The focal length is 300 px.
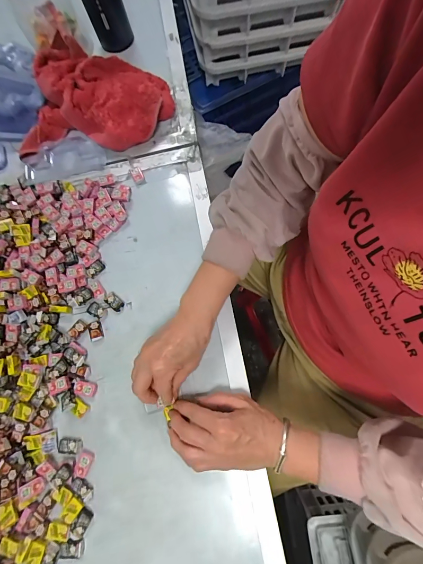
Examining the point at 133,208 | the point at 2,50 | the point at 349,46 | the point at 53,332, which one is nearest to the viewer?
the point at 349,46

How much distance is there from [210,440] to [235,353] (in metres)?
0.12

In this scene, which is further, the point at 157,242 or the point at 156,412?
the point at 157,242

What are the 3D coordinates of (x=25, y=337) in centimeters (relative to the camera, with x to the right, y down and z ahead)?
(-25.4, 7.7, 40.7)

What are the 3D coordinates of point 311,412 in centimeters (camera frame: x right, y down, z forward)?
(14.5, 19.0, 43.2)

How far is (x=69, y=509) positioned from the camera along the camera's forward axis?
363mm

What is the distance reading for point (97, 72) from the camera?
19.66 inches

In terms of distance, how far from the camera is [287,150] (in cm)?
29.3

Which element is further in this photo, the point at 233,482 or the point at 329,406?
the point at 329,406

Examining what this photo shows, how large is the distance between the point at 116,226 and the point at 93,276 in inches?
3.31

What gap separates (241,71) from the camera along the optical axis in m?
0.75

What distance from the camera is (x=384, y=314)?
230 millimetres

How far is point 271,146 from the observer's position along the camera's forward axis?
0.31m

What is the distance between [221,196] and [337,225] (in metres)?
0.17

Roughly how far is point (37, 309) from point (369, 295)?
1.365 feet

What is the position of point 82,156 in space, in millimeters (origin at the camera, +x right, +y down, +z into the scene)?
(-214, -208, 492)

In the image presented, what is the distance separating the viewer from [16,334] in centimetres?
41.2

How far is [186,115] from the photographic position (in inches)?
19.57

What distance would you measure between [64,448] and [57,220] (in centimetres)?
31.5

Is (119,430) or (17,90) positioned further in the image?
(17,90)

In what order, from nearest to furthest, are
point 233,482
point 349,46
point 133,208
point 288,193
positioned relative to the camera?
point 349,46
point 288,193
point 233,482
point 133,208

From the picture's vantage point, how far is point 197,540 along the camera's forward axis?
35.1 cm

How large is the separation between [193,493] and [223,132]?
0.59 metres
